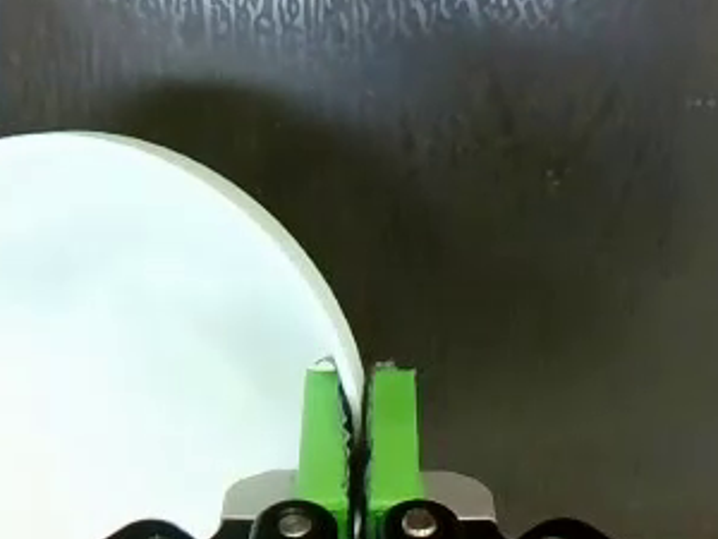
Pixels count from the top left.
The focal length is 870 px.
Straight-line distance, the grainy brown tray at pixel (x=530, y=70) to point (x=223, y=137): 0.07m.
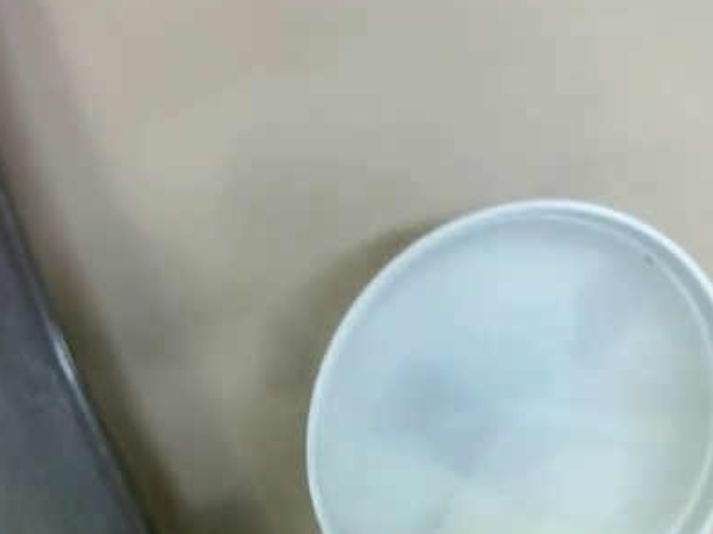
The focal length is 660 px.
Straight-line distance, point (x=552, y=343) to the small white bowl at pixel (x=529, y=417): 0.02m.
